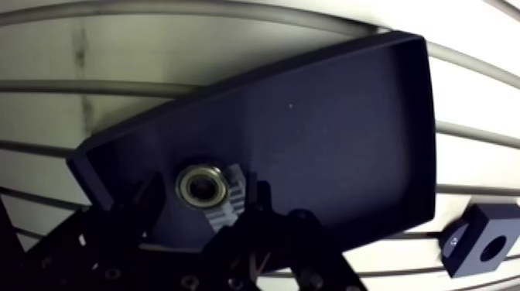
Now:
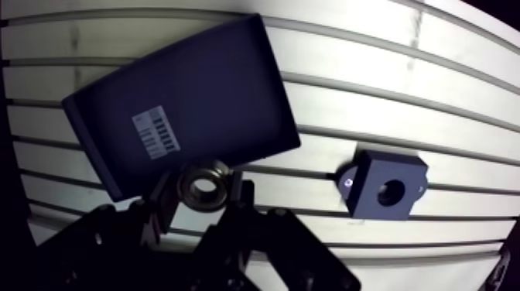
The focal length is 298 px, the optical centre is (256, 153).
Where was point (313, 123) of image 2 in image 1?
hidden
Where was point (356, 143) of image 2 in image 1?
[470, 197]
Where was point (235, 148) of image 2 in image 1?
[342, 219]
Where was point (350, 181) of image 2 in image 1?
[455, 239]
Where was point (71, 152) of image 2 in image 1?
hidden
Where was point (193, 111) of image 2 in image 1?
[290, 171]
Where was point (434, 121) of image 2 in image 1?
out of view
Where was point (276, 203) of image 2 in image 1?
[371, 269]
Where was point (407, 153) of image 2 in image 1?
[509, 201]
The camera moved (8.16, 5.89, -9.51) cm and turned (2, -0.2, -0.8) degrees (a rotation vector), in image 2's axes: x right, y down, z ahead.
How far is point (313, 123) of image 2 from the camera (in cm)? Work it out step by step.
Same point in image 1: hidden, so can't triangulate
Estimated depth: about 29.1 cm
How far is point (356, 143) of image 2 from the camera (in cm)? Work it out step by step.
Same point in image 1: (470, 197)
Lens distortion: too large to triangulate
Estimated depth: about 30.0 cm
